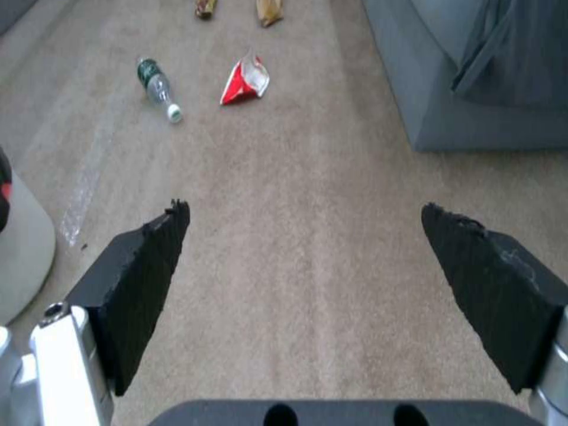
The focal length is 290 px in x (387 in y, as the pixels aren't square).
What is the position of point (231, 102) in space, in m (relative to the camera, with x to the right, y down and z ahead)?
(-0.139, -0.215, 0.740)

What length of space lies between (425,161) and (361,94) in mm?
220

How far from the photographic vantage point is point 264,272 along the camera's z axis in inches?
19.53

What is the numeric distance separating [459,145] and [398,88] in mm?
176

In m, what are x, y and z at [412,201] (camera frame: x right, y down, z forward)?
(0.250, -0.019, 0.563)

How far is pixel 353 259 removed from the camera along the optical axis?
50.3 cm

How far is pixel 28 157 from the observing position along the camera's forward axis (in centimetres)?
65.6

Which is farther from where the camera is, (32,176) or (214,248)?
(32,176)

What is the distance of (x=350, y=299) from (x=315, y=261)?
7.7cm

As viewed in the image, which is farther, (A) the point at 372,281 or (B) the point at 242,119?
(B) the point at 242,119

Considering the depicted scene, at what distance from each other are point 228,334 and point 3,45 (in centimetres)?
108.8

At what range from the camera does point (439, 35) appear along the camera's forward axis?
0.490m

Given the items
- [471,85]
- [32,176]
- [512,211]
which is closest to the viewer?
[471,85]

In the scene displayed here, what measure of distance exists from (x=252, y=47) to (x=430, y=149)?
560mm

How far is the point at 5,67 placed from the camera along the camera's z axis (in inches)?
33.75

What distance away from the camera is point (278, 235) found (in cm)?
53.3

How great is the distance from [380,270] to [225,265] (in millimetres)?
268

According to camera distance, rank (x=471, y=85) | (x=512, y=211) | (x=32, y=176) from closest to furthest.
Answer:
(x=471, y=85) < (x=512, y=211) < (x=32, y=176)

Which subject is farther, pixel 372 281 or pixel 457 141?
pixel 457 141

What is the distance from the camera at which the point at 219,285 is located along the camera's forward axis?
48.5 centimetres

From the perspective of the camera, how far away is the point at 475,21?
41.2cm

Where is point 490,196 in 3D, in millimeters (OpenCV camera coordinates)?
(403, -26, 563)

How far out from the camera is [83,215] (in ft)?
1.863
